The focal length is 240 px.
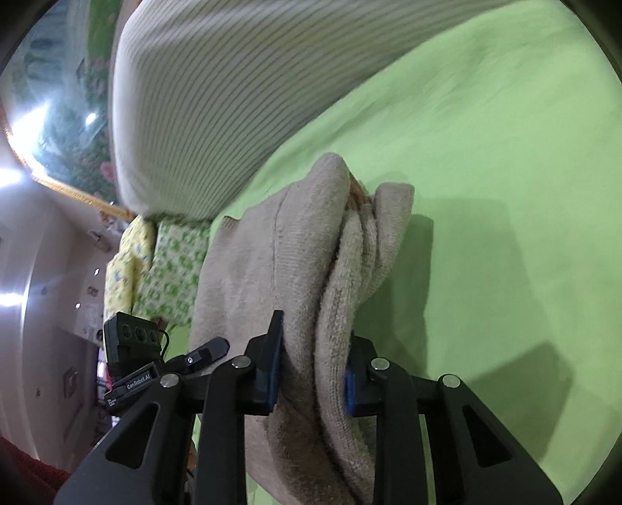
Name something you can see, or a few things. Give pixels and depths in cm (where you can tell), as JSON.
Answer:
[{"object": "sheet", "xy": [505, 155]}, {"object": "green-and-yellow patterned cloth", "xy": [156, 264], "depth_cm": 62.2}, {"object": "garment", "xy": [311, 253], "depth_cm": 9.9}]

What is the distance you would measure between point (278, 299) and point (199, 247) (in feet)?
1.95

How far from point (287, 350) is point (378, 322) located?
4.29 inches

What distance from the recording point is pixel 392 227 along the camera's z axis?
12.4 cm

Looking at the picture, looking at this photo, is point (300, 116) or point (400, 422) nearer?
point (400, 422)

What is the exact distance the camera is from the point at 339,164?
0.389 ft

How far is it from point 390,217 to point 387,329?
0.290 feet

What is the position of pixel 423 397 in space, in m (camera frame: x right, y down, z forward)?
(0.039, 0.048, 0.062)

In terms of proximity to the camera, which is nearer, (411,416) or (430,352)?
(411,416)

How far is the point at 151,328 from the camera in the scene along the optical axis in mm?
209

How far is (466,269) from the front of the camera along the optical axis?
0.13 metres

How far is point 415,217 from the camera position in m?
0.17

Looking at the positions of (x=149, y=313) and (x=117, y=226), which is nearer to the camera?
(x=149, y=313)

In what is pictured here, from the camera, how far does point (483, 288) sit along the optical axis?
11.6cm

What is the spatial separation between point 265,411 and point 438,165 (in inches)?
7.63

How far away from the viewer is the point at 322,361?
0.271 feet

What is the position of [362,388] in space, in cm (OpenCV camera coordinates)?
(1.9, 4.4, 6.9)

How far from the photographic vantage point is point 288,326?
0.306ft
